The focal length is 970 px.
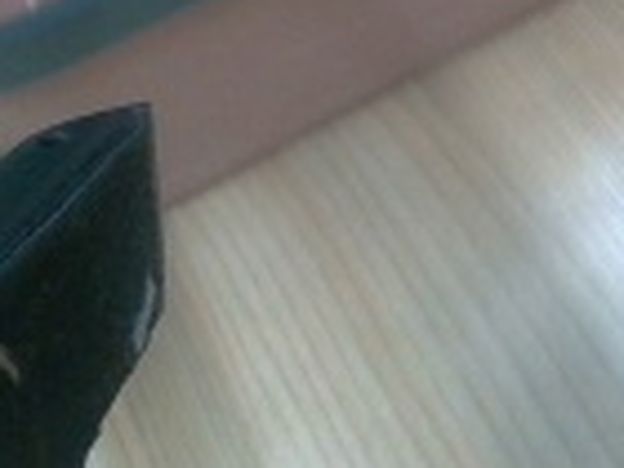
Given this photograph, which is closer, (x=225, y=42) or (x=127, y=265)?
(x=127, y=265)

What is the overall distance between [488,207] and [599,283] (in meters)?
0.034

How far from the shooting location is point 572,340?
225 millimetres

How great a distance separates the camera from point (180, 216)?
0.265m

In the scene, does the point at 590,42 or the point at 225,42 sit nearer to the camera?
the point at 225,42

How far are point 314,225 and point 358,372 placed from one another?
0.136 ft

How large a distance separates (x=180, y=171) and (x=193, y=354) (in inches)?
1.79

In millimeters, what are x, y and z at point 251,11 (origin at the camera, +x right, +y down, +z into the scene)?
(-13, -49, 212)

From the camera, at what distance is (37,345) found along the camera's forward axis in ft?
0.247

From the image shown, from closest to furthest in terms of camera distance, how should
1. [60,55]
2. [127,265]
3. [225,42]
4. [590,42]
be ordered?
[127,265] < [60,55] < [225,42] < [590,42]

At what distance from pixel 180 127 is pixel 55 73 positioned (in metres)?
0.043

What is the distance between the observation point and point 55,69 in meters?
0.197

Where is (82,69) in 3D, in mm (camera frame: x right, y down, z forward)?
(-47, -34, 205)

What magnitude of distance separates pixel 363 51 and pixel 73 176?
0.555 feet

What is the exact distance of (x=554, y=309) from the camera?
9.02 inches

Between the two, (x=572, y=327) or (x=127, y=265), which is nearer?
(x=127, y=265)

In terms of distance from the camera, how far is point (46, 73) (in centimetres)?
19.7

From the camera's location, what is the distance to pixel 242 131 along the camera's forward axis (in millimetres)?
249

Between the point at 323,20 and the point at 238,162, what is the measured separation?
0.170ft

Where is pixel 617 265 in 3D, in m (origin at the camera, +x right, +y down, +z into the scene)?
(0.074, 0.008, 0.230)

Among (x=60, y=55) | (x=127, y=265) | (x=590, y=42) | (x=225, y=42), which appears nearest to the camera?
(x=127, y=265)

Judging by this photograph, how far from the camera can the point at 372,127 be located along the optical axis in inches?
10.37

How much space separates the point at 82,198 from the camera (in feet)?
0.266
